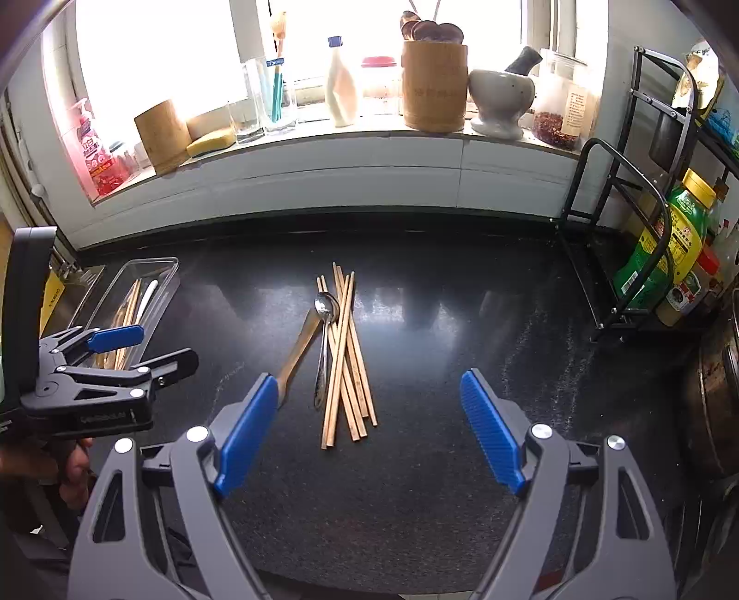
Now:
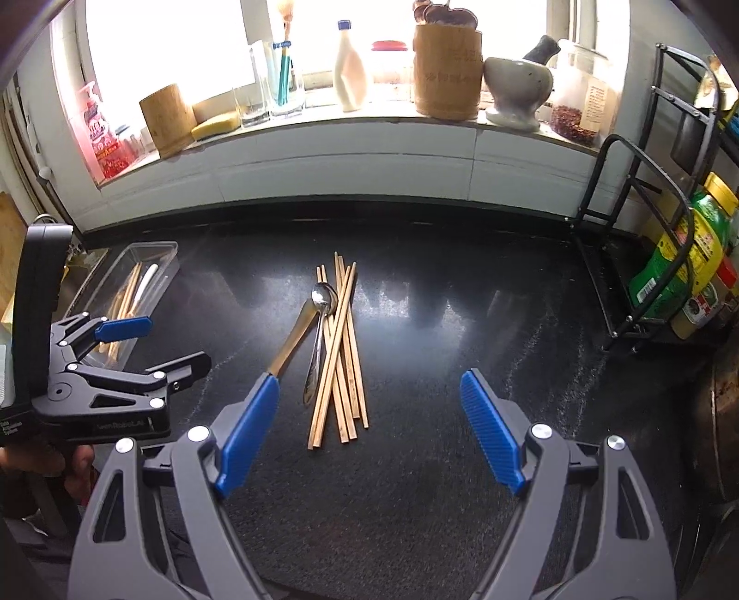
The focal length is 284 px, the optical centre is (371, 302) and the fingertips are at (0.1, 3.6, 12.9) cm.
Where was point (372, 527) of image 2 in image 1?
[387, 518]
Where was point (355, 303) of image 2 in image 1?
[356, 310]
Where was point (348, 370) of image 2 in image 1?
[354, 373]
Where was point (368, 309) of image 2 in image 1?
[368, 315]
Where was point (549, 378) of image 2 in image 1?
[542, 371]
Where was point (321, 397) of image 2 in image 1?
[331, 400]
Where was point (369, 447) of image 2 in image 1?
[378, 443]
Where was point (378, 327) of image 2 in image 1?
[378, 332]
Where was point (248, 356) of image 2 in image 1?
[256, 366]
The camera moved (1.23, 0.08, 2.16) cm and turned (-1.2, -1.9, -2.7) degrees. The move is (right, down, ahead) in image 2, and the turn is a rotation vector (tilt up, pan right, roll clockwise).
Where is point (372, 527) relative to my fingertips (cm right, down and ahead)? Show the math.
In image 1: (387, 518)
Lens distortion: too large to triangulate
Depth by eye ≈ 20.2 cm
Right of the camera ≈ 0.2 cm
Down from the camera ≈ 20.9 cm
From the fingertips = (right, down, depth) - fingertips = (0.2, 20.9, 20.2) - (0.1, 3.6, 12.9) = (0.1, 17.3, 7.3) cm
Between the fingers? no
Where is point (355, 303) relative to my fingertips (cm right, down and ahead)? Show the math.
In image 1: (356, 310)
Lens distortion: small
With the camera's turn undone = (356, 310) rotated by (1.2, 1.9, 2.7) degrees = (365, 304)
Disparity in x = 365 - 355 = 10 px
Pixels from centre = 365 - 371 = -6 px
Depth = (focal length * move right - pixels from centre * move ahead) / disparity = (284 * 1.23 - (-6) * 2.16) / 10 = (349.32 - (-12.96)) / 10 = 362.28 / 10 = 36.2 cm
Right of the camera = (x - centre x) * depth / focal length = (355 - 371) * 36.2 / 284 = -2.0 cm
Down from the camera = (y - centre y) * depth / focal length = (303 - 302) * 36.2 / 284 = 0.1 cm
From the fingertips = (right, down, depth) - fingertips = (-2.0, 0.1, 36.2) - (0.1, 3.6, 12.9) = (-2.1, -3.5, 23.3) cm
Between the fingers? no
